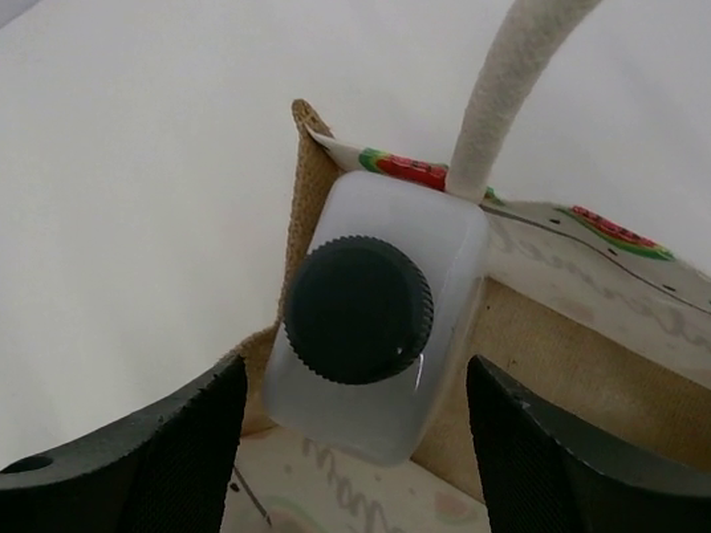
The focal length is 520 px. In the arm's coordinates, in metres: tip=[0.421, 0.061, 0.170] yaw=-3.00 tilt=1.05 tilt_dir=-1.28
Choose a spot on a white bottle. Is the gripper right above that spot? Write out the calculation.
White bottle: at (384, 292)
Spot straight below the gripper: (354, 363)
Offset right in the picture: about 0.014 m
Offset up in the picture: about 0.015 m
Picture right, in the arm's axes = (cos(yaw), sin(yaw)) = (cos(-3.00), sin(-3.00)) = (-0.990, -0.141)
Picture up, in the arm's axes = (-sin(yaw), cos(yaw)) = (0.141, -0.990)
Move = offset right * picture right + offset up * picture up = 0.014 * (-0.990, -0.141) + 0.015 * (0.141, -0.990) = (-0.012, -0.017) m
New position = tip + move = (0.421, 0.061) + (-0.012, -0.017) = (0.409, 0.044) m
Distance to move = sqrt((-0.012)^2 + (-0.017)^2) = 0.021 m
Lined up (within 0.02 m)? 0.021 >= 0.02, so no
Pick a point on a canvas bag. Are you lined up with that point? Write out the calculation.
Canvas bag: at (654, 352)
Spot straight below the gripper: (354, 363)
Offset right in the picture: about 0.111 m
Offset up in the picture: about 0.008 m
Picture right, in the arm's axes = (cos(yaw), sin(yaw)) = (cos(-3.00), sin(-3.00)) = (-0.990, -0.141)
Picture up, in the arm's axes = (-sin(yaw), cos(yaw)) = (0.141, -0.990)
Move = offset right * picture right + offset up * picture up = 0.111 * (-0.990, -0.141) + 0.008 * (0.141, -0.990) = (-0.109, -0.024) m
New position = tip + move = (0.421, 0.061) + (-0.109, -0.024) = (0.312, 0.037) m
Distance to move = sqrt((-0.109)^2 + (-0.024)^2) = 0.112 m
Lined up (within 0.02 m)? 0.112 >= 0.02, so no
